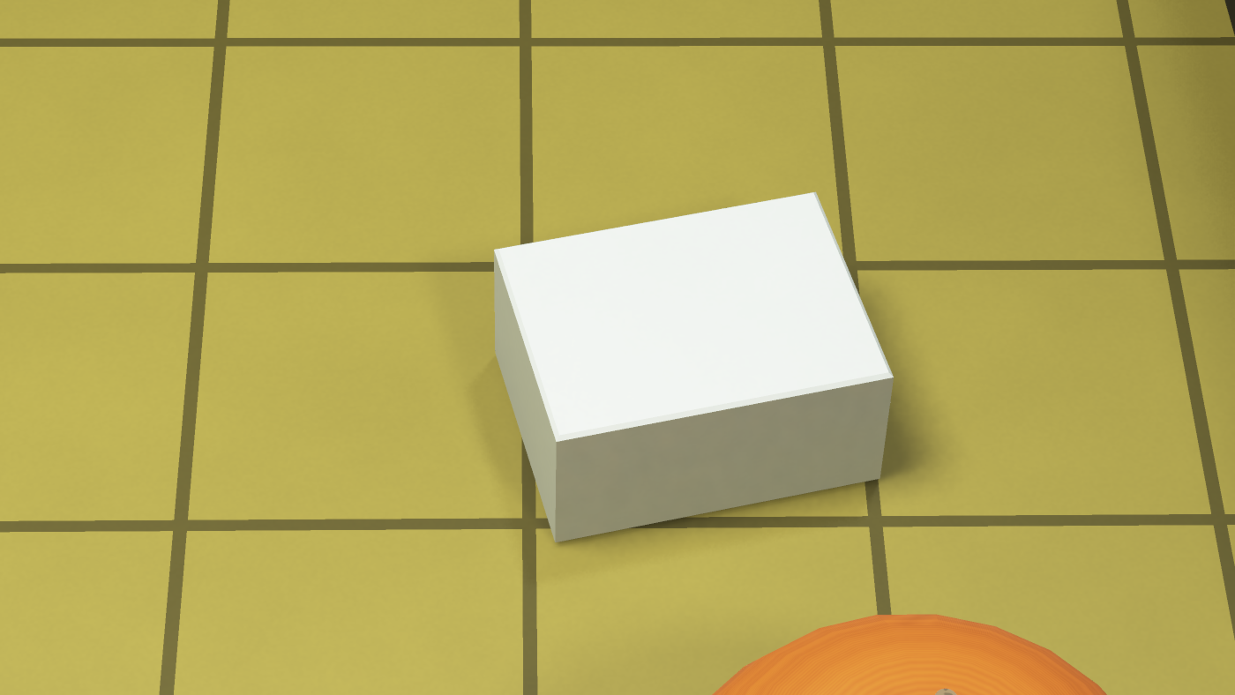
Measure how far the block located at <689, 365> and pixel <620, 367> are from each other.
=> approximately 0.9 centimeters
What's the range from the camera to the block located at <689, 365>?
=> approximately 43.3 centimeters
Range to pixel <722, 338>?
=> approximately 43.6 centimeters
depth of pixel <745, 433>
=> approximately 43.4 centimeters
